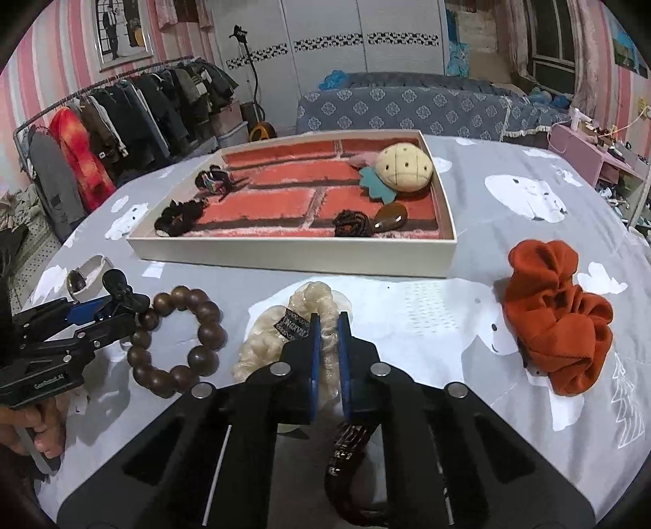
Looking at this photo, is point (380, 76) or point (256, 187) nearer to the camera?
point (256, 187)

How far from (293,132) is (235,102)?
874 mm

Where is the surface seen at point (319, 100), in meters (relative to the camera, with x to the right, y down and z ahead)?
(-0.033, -0.885, 1.209)

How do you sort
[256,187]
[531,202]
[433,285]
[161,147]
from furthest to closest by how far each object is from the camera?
[161,147] > [256,187] > [531,202] > [433,285]

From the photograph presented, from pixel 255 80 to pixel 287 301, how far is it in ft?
11.711

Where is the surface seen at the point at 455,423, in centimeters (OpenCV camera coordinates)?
(3.3, 4.1, 4.7)

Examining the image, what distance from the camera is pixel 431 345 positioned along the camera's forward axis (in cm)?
13.0

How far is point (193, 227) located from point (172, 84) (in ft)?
6.616

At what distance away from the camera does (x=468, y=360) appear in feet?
0.384

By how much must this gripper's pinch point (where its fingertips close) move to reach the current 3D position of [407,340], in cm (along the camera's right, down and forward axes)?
(4.7, 1.1, 0.7)

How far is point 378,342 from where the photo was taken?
140 millimetres

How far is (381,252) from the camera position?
0.161 metres

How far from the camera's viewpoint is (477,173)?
0.257 metres

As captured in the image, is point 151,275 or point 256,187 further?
point 256,187

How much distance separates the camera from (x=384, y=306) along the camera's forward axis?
0.517 feet

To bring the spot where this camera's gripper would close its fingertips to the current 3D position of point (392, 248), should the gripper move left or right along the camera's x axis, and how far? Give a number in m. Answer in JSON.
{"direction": "right", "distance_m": 0.041}

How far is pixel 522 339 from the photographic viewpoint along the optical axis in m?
0.107

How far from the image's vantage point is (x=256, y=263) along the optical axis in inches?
7.81

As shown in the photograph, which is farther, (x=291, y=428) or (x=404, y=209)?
(x=404, y=209)

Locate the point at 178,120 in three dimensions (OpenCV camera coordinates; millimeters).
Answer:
(-1105, -1046, 1453)

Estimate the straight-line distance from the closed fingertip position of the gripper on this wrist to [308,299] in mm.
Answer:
19

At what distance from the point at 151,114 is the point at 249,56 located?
202.2cm

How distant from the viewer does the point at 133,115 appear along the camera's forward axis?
1.088m

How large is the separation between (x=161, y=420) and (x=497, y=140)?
173.1cm

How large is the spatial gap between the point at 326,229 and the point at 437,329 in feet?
0.424

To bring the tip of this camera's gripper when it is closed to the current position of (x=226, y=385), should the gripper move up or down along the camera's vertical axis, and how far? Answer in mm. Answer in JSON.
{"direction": "down", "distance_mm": 42}

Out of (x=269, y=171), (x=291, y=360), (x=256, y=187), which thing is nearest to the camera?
(x=291, y=360)
